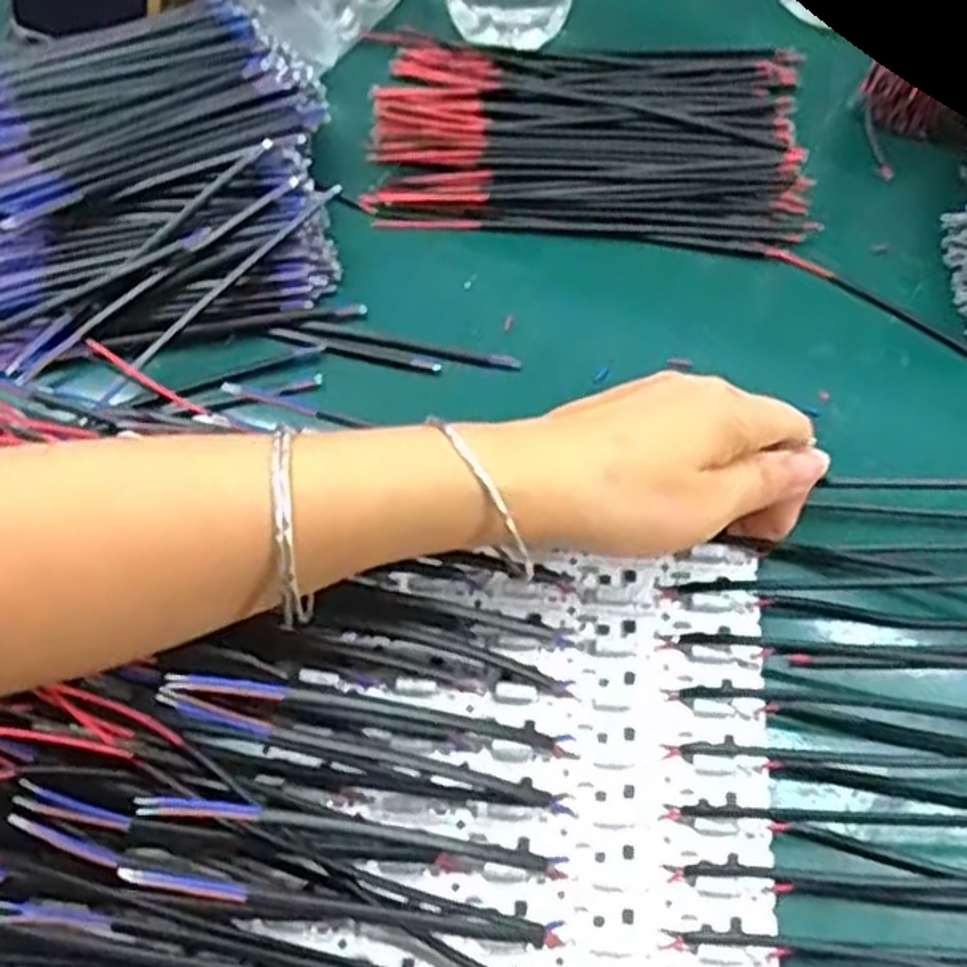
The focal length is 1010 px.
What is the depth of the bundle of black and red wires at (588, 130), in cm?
47.5
